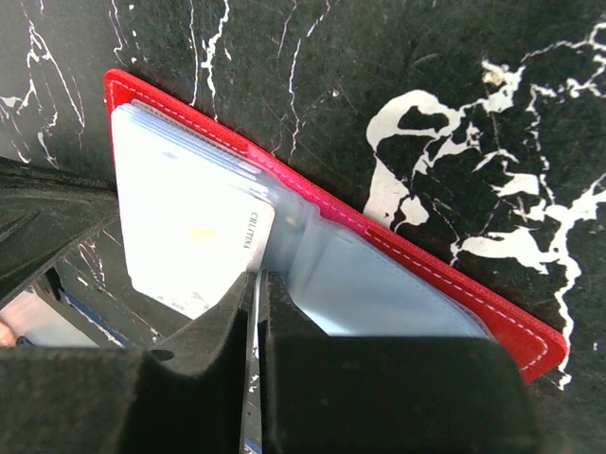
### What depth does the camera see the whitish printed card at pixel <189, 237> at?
5.9 in

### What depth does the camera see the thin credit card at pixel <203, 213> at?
5.4 in

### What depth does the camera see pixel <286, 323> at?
3.6 in

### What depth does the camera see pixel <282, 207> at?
4.9 in

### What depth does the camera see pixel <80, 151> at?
7.2 in

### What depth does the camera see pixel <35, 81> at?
6.8 in

